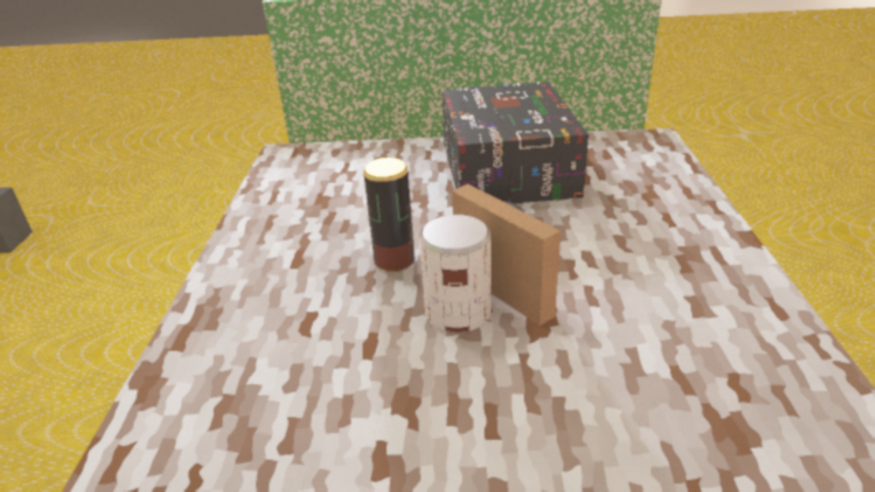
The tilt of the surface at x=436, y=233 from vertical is 90 deg.
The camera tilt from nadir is 57 deg.
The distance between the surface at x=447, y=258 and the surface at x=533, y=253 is 9.1 cm.
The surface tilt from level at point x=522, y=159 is 90 deg.
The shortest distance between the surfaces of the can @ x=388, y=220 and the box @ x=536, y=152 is 13.1 cm.
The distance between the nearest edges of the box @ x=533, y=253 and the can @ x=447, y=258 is 1.5 cm.
